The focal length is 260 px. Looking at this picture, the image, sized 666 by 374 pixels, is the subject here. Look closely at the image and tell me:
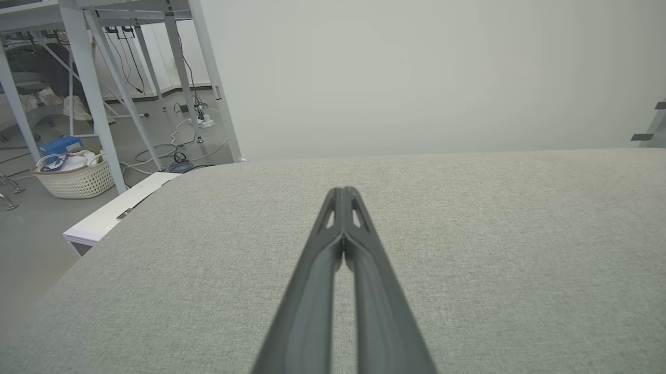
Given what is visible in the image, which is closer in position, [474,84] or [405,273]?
[405,273]

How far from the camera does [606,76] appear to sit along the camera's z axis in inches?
23.29

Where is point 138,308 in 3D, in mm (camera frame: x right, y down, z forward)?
(-189, 128, 238)

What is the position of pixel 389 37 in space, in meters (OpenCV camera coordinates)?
(0.131, -0.323, 0.580)

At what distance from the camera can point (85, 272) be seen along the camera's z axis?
0.29 m

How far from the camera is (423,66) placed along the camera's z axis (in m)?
0.61

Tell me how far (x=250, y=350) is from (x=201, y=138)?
1674 mm

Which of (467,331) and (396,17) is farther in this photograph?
(396,17)

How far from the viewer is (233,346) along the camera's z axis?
20.4 centimetres

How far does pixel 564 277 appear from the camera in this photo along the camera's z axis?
227 millimetres

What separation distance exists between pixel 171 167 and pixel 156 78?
1.75 m

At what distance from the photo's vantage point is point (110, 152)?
94.1 centimetres

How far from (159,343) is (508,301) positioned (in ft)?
1.00

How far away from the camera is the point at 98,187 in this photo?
1.12 metres

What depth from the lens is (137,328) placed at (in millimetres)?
220

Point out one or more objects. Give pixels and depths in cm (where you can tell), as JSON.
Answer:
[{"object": "bare floor", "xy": [31, 260]}, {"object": "white basket", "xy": [76, 181], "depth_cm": 106.5}]

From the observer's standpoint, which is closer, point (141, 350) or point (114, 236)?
point (141, 350)

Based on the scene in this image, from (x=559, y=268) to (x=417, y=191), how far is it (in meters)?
0.17
